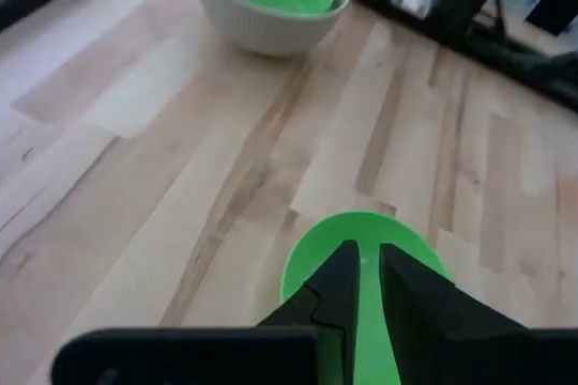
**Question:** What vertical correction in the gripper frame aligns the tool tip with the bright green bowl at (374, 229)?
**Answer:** Down: 2.2 inches

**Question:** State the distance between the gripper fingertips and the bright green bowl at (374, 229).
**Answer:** Approx. 5.9 inches

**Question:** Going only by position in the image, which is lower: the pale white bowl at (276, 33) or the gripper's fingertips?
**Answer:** The gripper's fingertips

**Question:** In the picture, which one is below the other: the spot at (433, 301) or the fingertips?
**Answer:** The spot at (433, 301)

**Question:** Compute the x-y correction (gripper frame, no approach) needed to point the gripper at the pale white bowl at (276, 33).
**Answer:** Left: 2.5 inches / up: 3.4 inches

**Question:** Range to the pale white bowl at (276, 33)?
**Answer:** Approx. 11.9 inches

